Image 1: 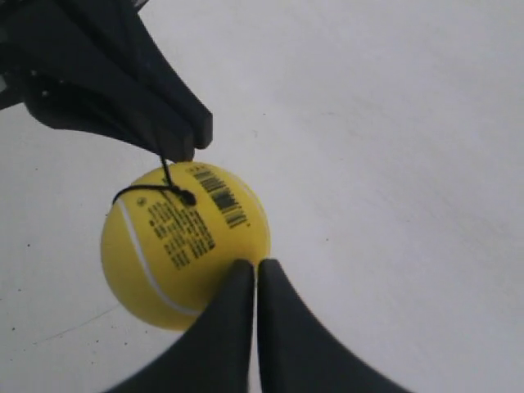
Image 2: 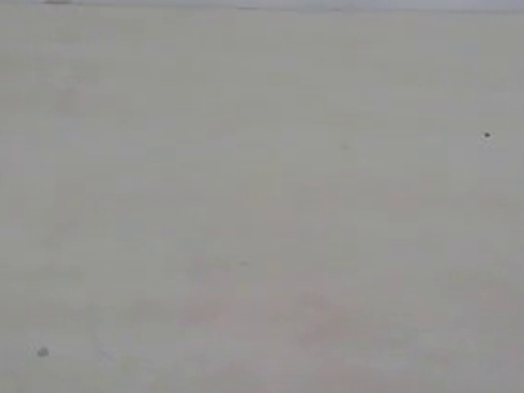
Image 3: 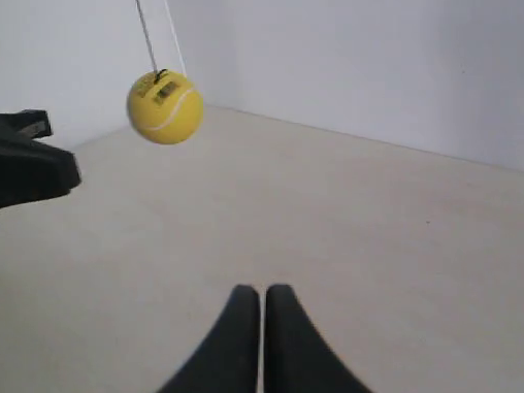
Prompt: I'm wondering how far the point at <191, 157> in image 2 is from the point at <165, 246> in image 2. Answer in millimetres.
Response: 82 mm.

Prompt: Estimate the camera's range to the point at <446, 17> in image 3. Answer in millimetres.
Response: 556 mm.

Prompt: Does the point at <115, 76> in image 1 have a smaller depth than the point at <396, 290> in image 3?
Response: Yes.

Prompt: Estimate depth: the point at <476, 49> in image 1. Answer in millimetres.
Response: 385 mm.

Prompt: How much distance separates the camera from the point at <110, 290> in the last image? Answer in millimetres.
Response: 533 mm.

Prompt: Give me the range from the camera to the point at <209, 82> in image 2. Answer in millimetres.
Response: 590 mm.

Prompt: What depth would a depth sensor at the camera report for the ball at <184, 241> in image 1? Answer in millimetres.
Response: 111 mm.

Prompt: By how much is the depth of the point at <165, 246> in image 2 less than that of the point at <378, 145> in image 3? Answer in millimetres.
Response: 302 mm.

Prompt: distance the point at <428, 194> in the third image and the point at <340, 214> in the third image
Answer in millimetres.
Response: 104 mm.

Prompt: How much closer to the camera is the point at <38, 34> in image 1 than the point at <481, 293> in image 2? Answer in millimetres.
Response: 283 mm.

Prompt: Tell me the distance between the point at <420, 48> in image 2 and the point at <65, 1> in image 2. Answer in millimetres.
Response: 261 mm.

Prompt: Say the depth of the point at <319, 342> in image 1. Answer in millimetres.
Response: 75 mm.

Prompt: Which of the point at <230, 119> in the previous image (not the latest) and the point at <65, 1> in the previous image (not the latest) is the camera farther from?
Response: The point at <65, 1> in the previous image (not the latest).

